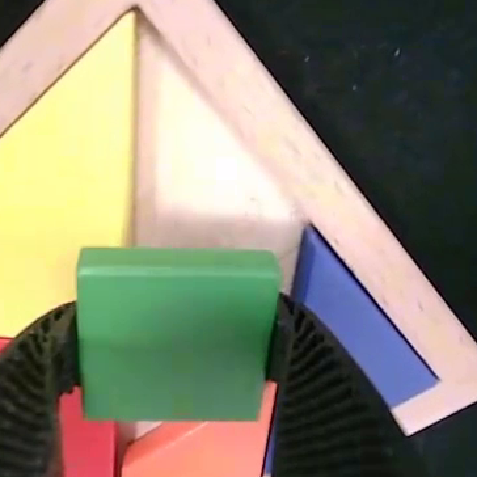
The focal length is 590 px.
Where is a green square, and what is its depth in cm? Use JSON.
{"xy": [176, 323], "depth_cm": 11.6}
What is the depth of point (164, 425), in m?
0.15
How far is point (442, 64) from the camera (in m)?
0.11
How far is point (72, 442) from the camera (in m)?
0.14
